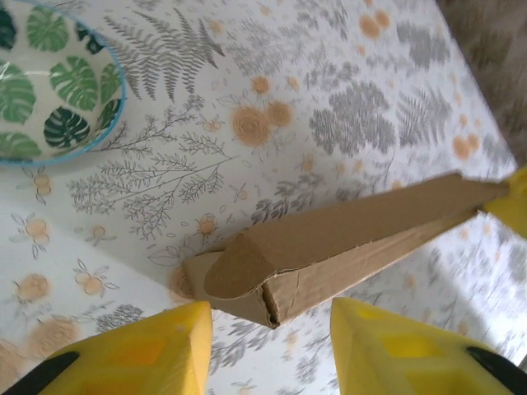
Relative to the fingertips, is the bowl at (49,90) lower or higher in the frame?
higher
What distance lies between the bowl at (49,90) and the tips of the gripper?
27.1 centimeters
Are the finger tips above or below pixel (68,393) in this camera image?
above
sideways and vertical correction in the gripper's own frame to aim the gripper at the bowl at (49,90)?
left: 17.8 centimeters and up: 3.8 centimeters
